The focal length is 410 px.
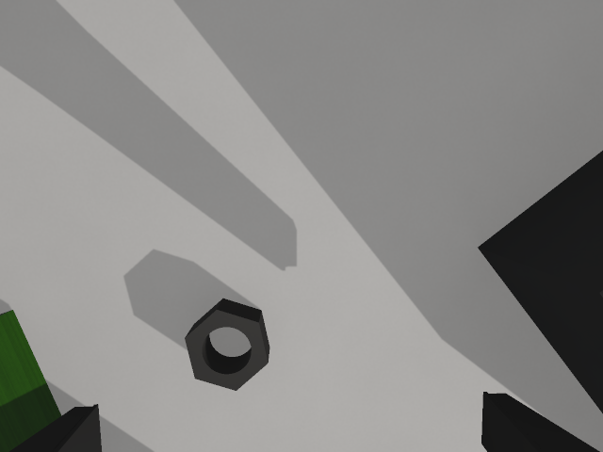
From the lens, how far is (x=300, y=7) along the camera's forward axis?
10.5 centimetres

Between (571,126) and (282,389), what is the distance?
0.108 meters

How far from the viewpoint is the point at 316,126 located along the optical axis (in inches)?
4.26

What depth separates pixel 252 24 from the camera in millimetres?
105

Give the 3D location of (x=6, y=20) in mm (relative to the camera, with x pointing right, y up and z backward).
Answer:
(-74, 52, -103)

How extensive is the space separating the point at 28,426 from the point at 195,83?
0.317 feet

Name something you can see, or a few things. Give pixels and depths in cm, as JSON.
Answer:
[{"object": "nut", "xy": [220, 363], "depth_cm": 11.0}]

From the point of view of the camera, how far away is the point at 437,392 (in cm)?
11.8

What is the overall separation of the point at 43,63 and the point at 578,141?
142mm

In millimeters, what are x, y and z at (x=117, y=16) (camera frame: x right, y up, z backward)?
(-47, 53, -104)

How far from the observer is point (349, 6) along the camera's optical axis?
0.344ft

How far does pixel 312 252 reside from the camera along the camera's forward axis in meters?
0.112

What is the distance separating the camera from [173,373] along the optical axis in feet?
0.378

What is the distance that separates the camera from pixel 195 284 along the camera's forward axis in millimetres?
112

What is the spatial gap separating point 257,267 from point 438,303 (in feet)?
0.170
